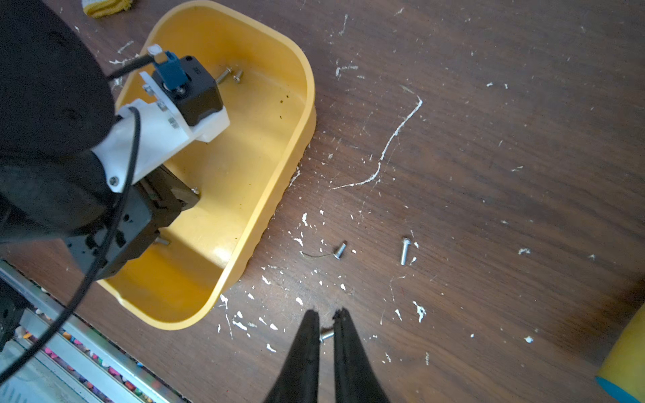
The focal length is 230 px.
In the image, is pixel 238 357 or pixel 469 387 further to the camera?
pixel 238 357

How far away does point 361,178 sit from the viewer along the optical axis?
0.754ft

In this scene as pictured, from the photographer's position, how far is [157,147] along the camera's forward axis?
15.2cm

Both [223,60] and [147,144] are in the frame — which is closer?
[147,144]

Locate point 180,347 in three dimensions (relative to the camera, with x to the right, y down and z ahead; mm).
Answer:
(-158, 156, 252)

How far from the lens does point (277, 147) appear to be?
243 millimetres

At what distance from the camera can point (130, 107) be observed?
5.99 inches

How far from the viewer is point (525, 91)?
21.2 centimetres

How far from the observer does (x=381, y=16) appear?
235mm

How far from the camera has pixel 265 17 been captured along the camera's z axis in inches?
9.98

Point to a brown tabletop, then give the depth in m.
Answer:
[523,122], 0.211 m

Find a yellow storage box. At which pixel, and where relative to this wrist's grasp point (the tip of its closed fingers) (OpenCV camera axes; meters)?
(293,149), offset (-0.024, -0.087, 0.089)

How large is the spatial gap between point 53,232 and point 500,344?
0.34m

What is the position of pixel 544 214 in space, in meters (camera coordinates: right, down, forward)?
(0.202, 0.015, 0.205)

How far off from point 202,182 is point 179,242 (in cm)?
6.8

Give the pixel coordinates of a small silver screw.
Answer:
(326, 336)

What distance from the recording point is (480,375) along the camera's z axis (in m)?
0.21

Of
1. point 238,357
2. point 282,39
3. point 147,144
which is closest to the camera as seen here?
point 147,144

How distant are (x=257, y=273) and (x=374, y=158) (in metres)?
0.17

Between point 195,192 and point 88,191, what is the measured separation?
0.13 meters
